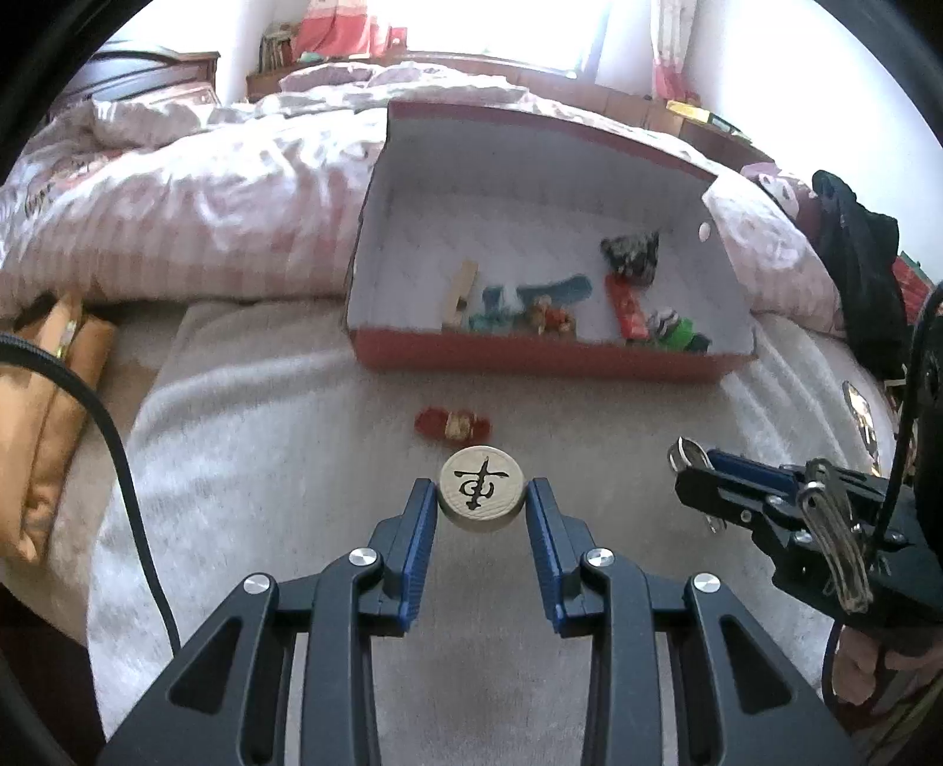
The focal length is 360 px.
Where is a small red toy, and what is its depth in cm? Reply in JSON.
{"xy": [460, 426], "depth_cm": 17.9}
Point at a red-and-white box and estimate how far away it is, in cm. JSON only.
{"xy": [522, 195], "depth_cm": 27.8}
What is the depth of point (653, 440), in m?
0.20
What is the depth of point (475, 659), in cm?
11.9
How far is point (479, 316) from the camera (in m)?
0.23
